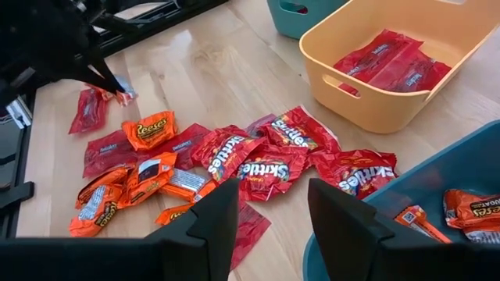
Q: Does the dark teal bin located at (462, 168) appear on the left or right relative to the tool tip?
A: right
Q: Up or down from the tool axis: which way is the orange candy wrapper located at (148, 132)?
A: down
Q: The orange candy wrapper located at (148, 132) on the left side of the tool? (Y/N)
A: Y
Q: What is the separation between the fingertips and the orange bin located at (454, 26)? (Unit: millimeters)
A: approx. 356mm
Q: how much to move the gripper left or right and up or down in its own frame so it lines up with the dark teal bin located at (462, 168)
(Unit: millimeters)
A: 163mm to the right; 37mm down
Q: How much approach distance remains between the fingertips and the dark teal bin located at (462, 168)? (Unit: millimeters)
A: approx. 91mm
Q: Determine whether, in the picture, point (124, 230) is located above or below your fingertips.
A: below
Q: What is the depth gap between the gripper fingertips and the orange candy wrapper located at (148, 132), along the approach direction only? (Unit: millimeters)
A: approx. 227mm
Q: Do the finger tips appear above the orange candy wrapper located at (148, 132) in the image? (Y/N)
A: N
